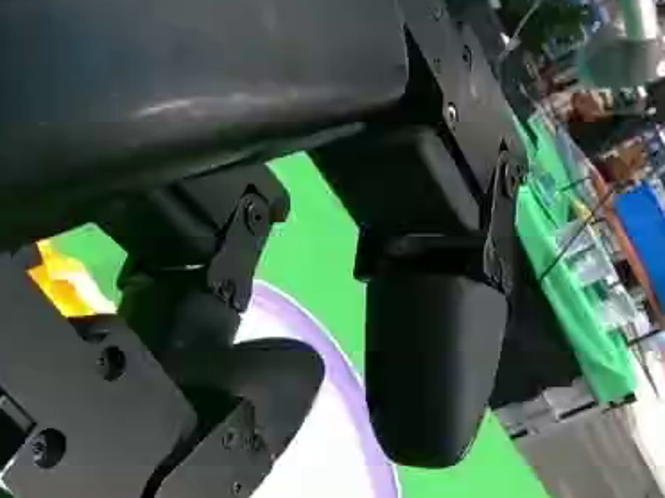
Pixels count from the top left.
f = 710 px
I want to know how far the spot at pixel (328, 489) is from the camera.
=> ~404mm
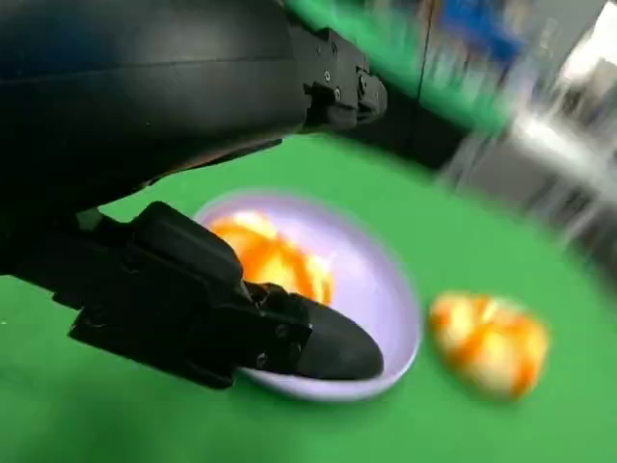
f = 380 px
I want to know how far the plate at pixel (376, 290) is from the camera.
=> ~372mm
